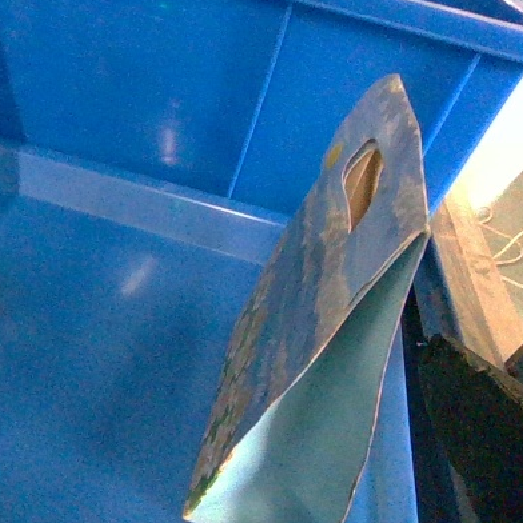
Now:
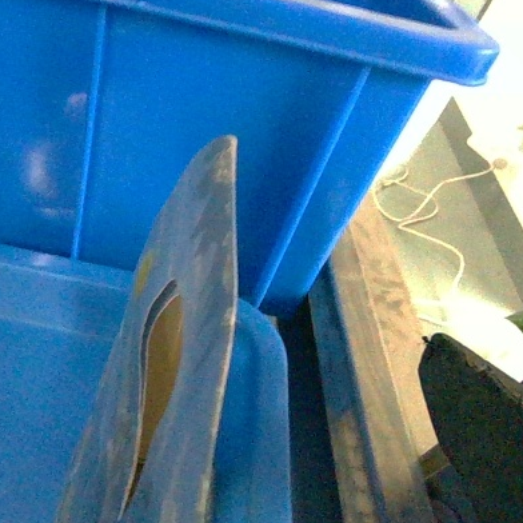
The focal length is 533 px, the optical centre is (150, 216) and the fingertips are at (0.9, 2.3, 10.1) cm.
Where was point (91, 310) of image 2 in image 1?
[240, 237]
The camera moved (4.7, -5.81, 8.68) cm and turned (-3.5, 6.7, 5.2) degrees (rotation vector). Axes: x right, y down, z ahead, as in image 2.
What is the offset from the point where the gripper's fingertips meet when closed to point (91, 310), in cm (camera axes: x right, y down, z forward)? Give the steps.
In image 1: (240, 237)
Lens distortion: small
Without the rotation = (240, 237) rotated by (3.5, -6.7, -5.2) degrees = (177, 199)
Parallax in y = 199 − 310 = -111 px
Pixels from centre = 199 − 216 = -17 px
Depth = (focal length × move down − pixels from centre × move ahead) / parallax = (533 × (-5.81) − (-17) × 8.68) / (-111) = (-3096.73 − (-147.56)) / (-111) = -2949.17 / (-111) = 26.6 cm
Right of the camera = (x − centre x) × depth / focal length = (91 − 150) × 26.6 / 533 = -2.9 cm
Down from the camera = (y − centre y) × depth / focal length = (310 − 216) × 26.6 / 533 = 4.7 cm
From the fingertips = (right, down, depth) − fingertips = (-2.9, 4.7, 26.6) − (0.9, 2.3, 10.1) = (-3.8, 2.4, 16.5) cm
Is that point where the fingertips would close? no
